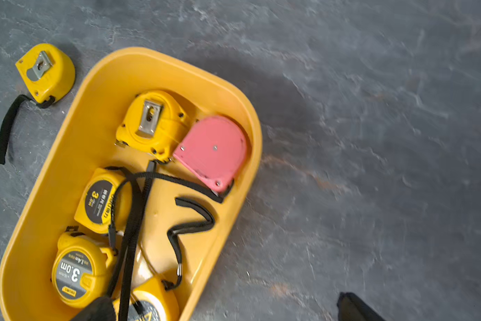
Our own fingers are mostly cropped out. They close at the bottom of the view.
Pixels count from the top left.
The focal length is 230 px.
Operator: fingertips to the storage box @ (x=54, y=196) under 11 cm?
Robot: No
